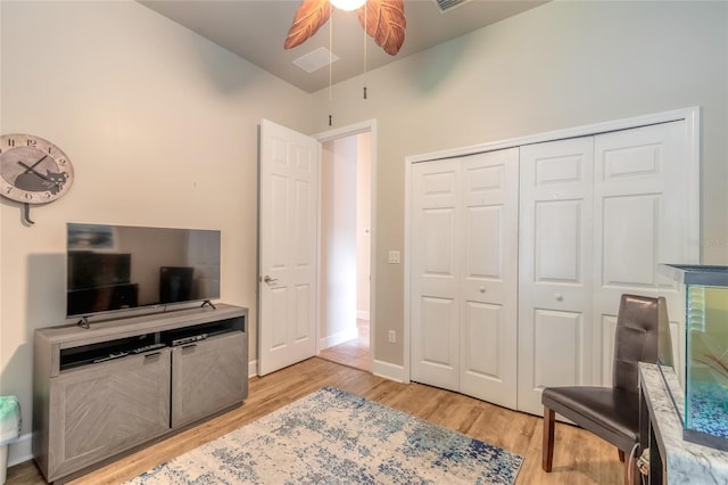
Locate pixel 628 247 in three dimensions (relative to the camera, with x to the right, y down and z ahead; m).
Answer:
(1.72, 0.03, 2.11)

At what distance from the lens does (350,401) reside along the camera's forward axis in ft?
8.59

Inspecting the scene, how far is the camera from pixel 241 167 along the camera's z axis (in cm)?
310

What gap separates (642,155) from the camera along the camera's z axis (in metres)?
2.06

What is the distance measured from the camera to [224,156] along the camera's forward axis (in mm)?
2967

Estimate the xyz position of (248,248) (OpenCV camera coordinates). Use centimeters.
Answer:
(-113, 6, 316)

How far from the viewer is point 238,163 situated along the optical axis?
3076mm

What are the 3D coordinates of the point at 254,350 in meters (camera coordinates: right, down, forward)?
(-1.07, 1.05, 3.15)

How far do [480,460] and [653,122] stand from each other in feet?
7.61

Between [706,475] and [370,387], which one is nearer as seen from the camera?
[706,475]

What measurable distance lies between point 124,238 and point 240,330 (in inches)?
41.1

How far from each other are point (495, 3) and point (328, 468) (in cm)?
331

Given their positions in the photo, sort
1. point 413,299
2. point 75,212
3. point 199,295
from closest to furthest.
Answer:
point 75,212 < point 199,295 < point 413,299

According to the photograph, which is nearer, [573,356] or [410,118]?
[573,356]

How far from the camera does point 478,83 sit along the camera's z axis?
2.69m

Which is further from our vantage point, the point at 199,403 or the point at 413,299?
the point at 413,299

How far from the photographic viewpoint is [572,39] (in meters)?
2.29

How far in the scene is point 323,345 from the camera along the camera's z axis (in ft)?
12.9

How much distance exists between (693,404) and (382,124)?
117 inches

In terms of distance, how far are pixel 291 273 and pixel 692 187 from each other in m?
3.13

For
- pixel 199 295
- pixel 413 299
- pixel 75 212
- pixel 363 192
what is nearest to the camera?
pixel 75 212

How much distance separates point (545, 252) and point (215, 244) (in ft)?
8.44

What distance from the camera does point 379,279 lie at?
10.6 feet
